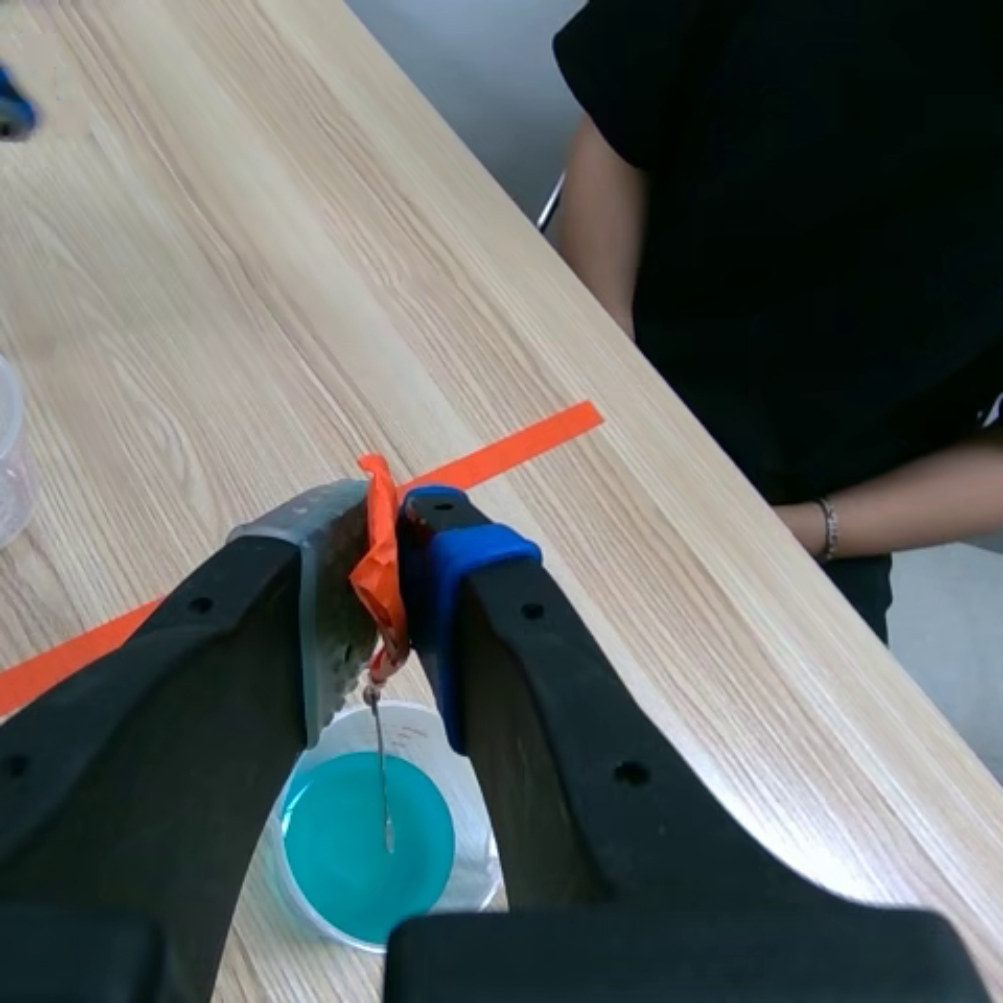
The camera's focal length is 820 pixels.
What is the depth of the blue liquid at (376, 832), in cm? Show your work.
Real size ≈ 7.3 cm
Edge pixels: (301, 889), (437, 788)
Apparent size = √((437 − 301)² + (889 − 788)²) = 169 px
Depth = focal length × real size / apparent size = 820 × 7.3 / 169 = 35.4 cm
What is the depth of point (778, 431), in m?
0.677
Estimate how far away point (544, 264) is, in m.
0.607
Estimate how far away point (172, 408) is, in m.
0.480
